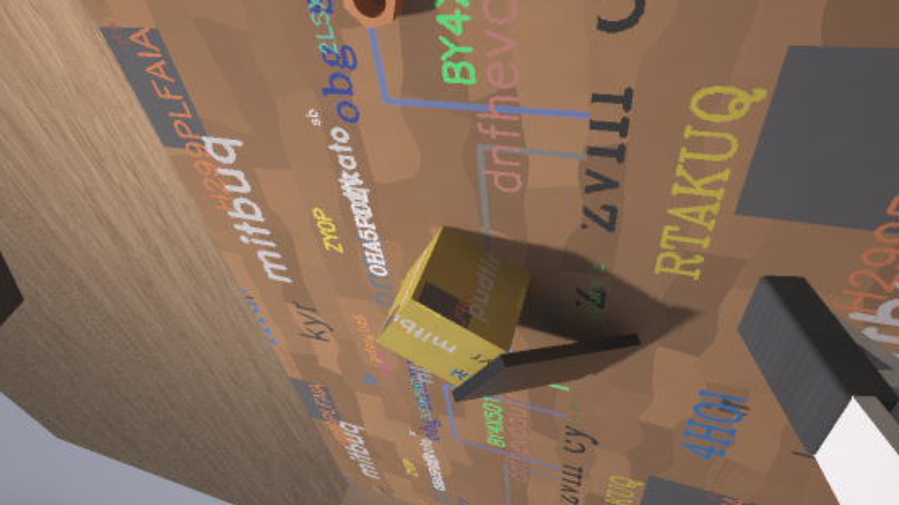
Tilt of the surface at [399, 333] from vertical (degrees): 90 deg
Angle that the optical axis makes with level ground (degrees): 39 deg
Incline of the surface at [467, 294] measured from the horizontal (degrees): 90 deg
